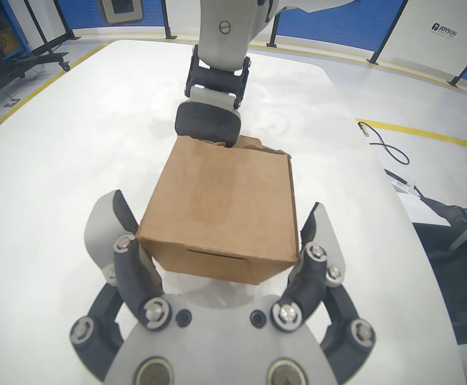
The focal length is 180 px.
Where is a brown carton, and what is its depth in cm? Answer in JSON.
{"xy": [219, 216], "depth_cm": 9.0}
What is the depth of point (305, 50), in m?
2.329
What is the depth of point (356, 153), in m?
0.260
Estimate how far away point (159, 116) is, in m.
0.272
